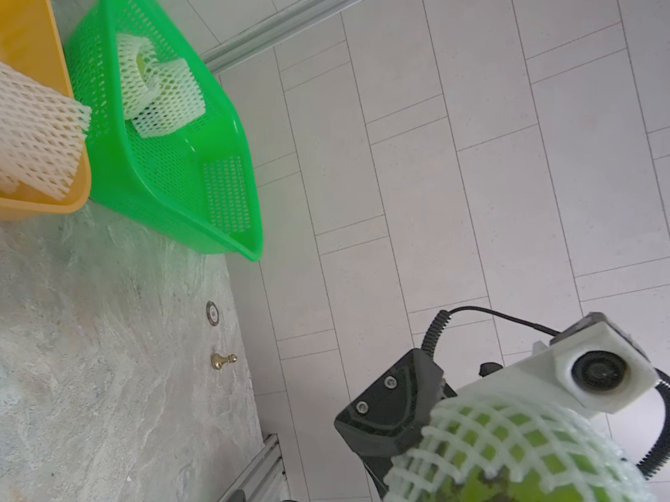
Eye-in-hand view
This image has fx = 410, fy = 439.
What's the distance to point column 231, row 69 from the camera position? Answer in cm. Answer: Roughly 83.4 centimetres
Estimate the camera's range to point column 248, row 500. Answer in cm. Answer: Roughly 59.1 centimetres
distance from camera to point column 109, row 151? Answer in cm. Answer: Roughly 35.9 centimetres
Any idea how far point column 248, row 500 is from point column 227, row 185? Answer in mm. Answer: Roughly 493 millimetres
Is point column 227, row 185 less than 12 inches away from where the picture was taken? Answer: No
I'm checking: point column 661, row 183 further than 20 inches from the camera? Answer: Yes
